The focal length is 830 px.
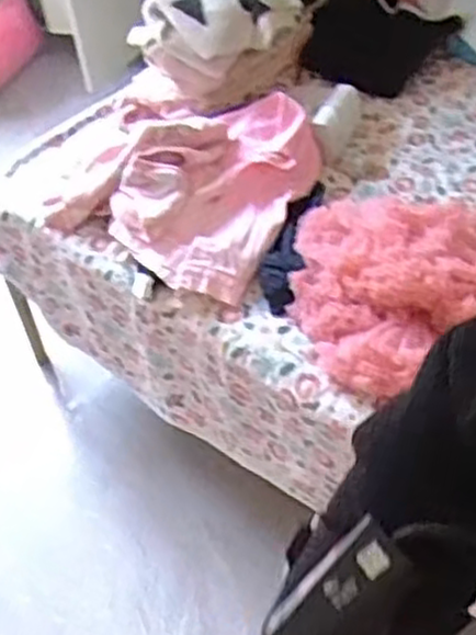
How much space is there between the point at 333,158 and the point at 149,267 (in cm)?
43.5

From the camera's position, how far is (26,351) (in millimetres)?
1942

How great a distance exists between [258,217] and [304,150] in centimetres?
15.2

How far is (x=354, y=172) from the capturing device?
4.906 ft

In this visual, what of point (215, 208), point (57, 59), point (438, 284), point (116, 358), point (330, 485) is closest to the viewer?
point (438, 284)

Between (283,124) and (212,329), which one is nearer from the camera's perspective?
(212,329)

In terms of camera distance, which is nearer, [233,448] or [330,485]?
[330,485]

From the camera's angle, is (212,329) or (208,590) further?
(208,590)

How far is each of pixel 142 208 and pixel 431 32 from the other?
115.5 centimetres

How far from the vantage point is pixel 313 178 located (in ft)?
4.84

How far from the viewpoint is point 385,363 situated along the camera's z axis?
109.6 cm

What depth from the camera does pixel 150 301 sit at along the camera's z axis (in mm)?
1302

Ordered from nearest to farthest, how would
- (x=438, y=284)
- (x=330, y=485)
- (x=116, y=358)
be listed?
(x=438, y=284)
(x=330, y=485)
(x=116, y=358)

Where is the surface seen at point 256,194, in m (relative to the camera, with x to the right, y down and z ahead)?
(0.032, -0.214, 1.441)

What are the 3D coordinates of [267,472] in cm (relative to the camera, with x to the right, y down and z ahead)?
(4.9, 25.4, 138.5)

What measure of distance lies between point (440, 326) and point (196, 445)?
0.60 m

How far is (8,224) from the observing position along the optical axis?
152.5 cm

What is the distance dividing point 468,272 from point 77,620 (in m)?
0.91

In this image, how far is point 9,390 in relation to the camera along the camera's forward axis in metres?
1.98

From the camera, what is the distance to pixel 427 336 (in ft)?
3.58

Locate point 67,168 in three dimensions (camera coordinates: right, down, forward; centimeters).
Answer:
(-30.9, -27.1, 152.1)

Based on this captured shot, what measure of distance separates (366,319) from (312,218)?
0.24 m

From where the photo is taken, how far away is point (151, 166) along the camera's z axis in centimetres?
133.3
